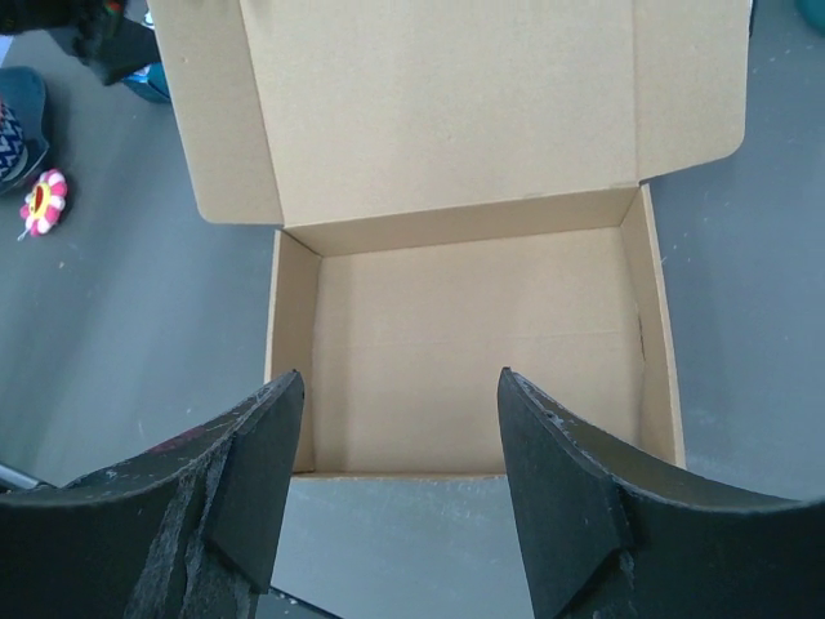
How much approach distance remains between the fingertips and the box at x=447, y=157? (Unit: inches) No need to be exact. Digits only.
9
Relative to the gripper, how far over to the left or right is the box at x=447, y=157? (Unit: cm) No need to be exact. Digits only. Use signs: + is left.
-3
